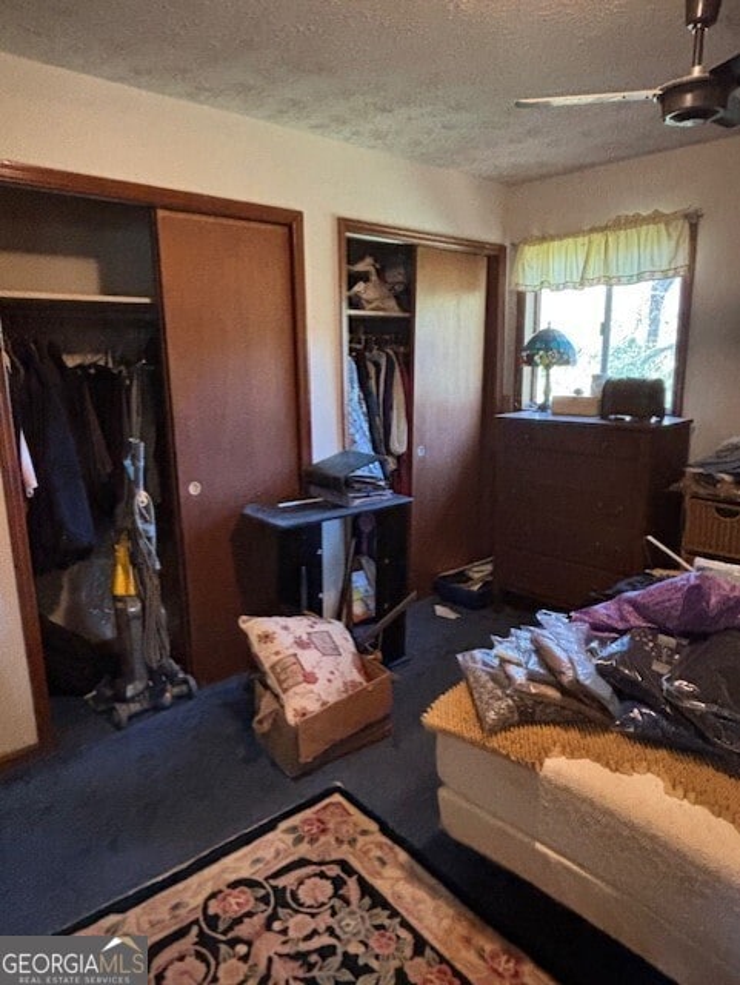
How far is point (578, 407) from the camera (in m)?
3.240
